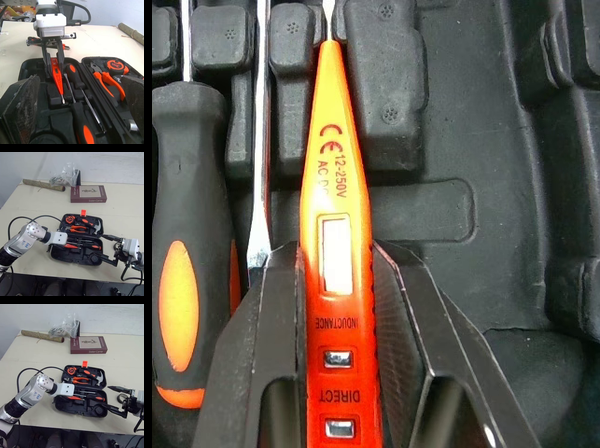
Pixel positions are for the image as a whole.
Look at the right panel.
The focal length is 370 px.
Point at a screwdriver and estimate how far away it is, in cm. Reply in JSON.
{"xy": [185, 308], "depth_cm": 9.1}
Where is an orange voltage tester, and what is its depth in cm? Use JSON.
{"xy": [333, 178], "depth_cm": 9.4}
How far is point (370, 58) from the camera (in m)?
0.097
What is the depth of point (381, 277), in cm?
8.6
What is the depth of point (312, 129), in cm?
9.7
